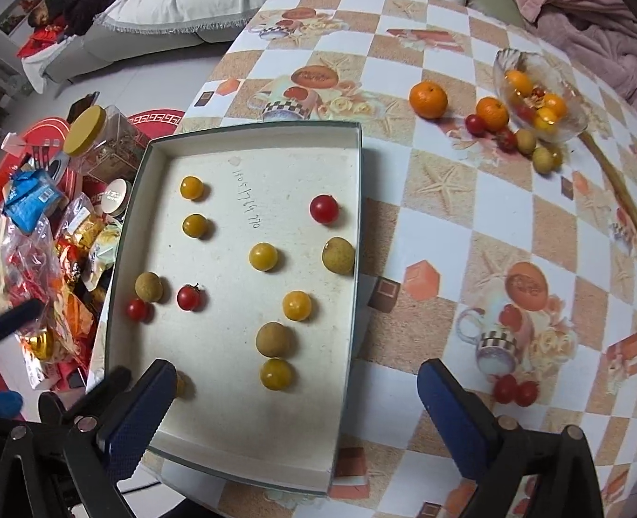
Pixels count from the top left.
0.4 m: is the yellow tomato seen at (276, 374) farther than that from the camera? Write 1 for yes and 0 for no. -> 0
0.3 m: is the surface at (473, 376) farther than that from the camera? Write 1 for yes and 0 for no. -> 0
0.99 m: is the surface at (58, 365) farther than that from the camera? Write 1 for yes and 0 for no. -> 0
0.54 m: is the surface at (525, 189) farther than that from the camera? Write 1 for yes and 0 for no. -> 0
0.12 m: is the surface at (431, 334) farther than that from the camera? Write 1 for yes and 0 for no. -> 1
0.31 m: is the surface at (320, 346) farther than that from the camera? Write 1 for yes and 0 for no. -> 0
